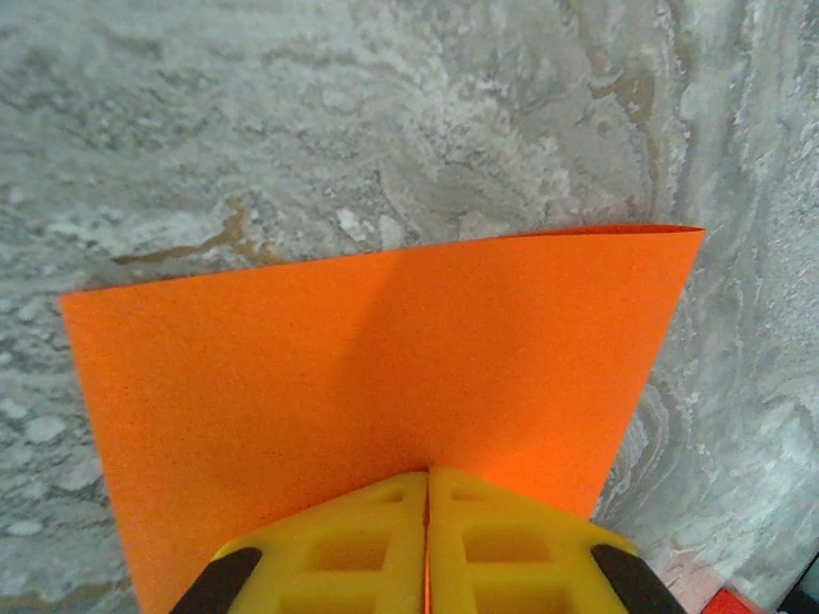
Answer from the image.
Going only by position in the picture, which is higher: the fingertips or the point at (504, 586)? the fingertips
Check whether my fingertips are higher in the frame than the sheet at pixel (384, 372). no
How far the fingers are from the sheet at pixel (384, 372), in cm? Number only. 3.3
